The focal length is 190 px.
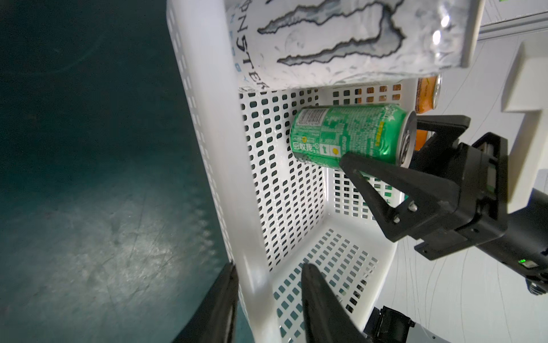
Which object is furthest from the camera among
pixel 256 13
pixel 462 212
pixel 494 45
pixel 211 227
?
pixel 494 45

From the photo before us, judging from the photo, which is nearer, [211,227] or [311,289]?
[311,289]

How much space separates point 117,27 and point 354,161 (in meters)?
0.181

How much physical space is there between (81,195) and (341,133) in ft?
0.612

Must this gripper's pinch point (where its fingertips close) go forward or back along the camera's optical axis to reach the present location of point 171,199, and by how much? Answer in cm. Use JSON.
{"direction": "forward", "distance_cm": 5.2}

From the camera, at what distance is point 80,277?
11.6 centimetres

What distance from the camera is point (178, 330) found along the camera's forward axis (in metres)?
0.169

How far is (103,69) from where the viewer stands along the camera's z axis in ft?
0.359

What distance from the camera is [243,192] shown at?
6.1 centimetres

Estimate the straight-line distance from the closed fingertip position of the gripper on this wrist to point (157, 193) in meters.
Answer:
0.100

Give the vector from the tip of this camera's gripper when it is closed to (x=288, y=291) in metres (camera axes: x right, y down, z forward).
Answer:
(0.021, 0.097, 0.144)

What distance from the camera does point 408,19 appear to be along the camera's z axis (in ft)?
0.207

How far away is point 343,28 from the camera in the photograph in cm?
7.5

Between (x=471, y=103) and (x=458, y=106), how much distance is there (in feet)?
0.098

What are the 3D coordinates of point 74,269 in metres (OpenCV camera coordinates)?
(-0.118, 0.058, 0.114)

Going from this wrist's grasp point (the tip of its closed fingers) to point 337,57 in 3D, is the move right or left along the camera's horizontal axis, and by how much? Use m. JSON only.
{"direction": "right", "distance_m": 0.029}

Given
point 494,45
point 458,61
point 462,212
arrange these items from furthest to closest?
point 494,45 > point 462,212 > point 458,61

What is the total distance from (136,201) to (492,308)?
0.941 meters

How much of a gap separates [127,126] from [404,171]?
7.58 inches

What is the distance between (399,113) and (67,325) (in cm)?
26.1

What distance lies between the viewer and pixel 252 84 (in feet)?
0.422

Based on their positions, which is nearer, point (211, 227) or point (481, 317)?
point (211, 227)

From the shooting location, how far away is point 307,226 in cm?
28.8

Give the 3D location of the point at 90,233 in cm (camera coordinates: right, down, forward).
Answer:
(-11.0, 3.9, 11.7)

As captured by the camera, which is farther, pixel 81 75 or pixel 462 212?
pixel 462 212

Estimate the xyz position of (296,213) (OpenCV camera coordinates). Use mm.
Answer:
(34, 61, 261)

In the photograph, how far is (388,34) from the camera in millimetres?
68
